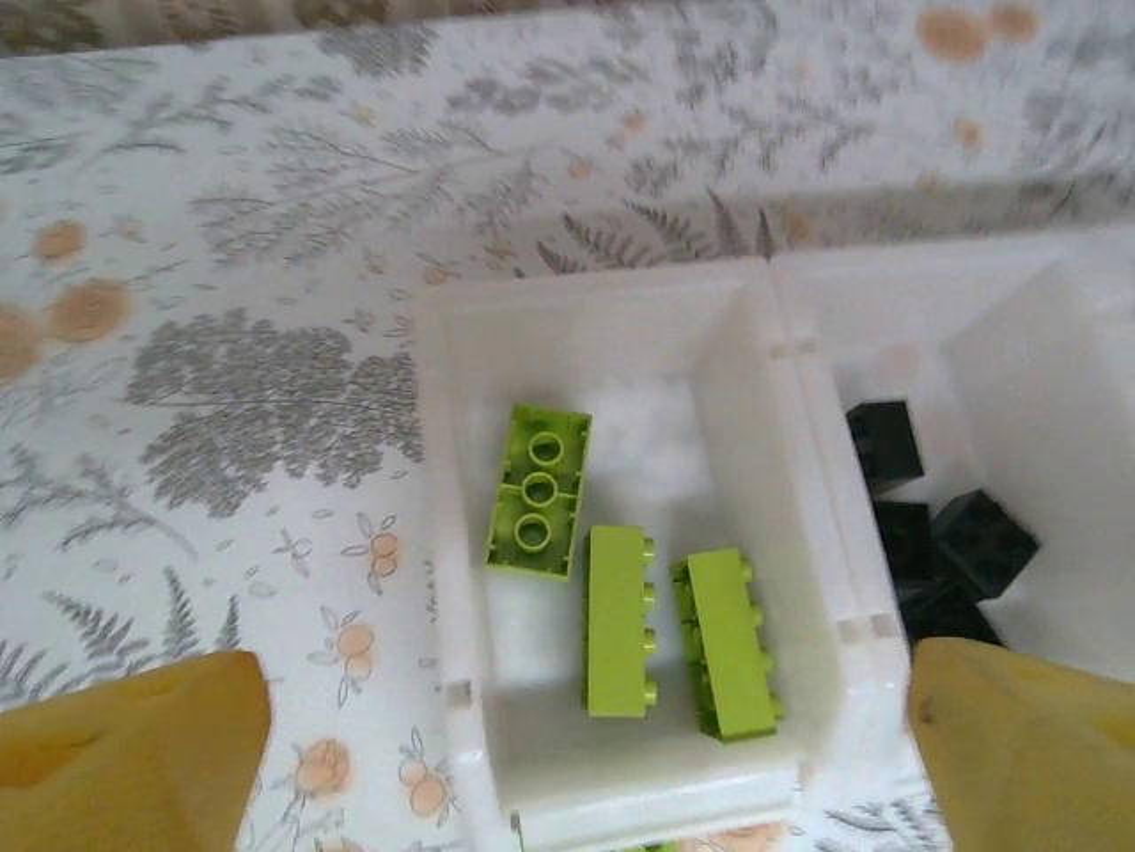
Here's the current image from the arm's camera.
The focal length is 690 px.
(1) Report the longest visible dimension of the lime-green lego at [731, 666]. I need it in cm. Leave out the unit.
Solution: 6.2
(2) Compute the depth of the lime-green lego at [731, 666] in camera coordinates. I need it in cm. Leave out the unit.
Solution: 23.5
